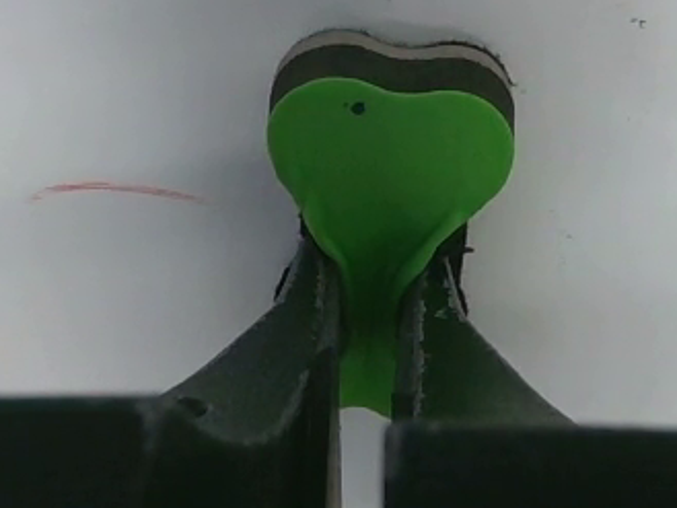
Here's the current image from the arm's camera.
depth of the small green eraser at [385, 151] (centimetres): 11.4
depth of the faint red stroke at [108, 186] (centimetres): 14.7
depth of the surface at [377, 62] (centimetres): 11.5
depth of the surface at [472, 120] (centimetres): 11.1
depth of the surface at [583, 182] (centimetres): 13.4
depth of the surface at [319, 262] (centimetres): 12.9
